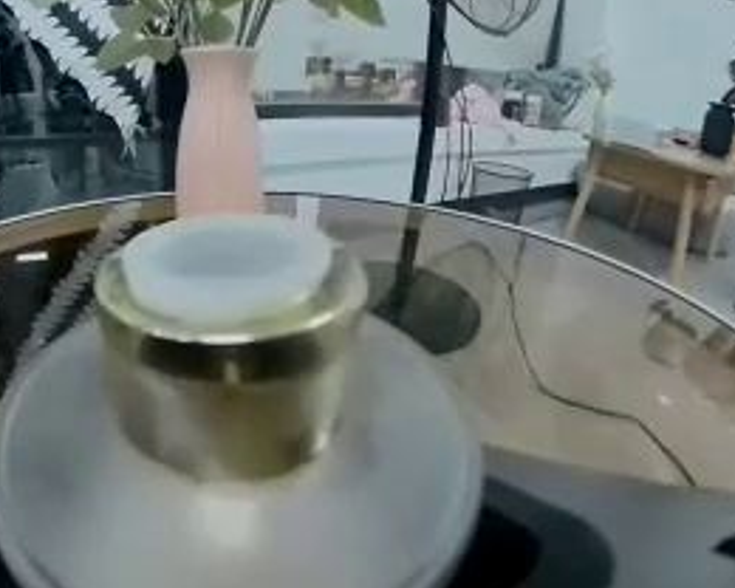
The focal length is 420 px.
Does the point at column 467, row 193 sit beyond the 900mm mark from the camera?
Yes

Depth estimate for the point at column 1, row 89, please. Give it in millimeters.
351mm

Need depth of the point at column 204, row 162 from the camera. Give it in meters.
0.21m

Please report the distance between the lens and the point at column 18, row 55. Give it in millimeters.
340mm

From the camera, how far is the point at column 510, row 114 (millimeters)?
2018mm

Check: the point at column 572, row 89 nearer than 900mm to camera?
No

